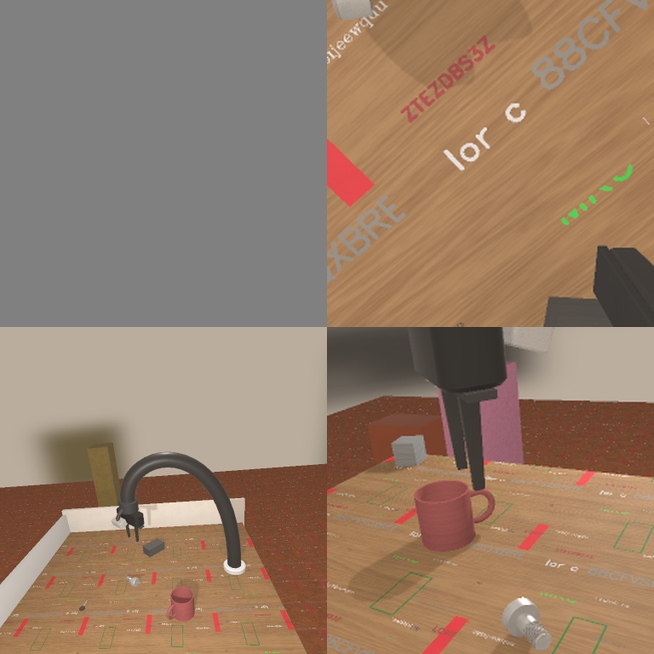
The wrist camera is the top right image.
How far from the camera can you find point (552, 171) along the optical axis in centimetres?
31.3

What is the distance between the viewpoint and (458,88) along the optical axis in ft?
0.953

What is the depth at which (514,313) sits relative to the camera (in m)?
0.338

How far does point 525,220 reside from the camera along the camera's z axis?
1.049 ft

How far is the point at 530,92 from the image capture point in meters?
0.297

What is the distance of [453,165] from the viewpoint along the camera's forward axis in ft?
0.995
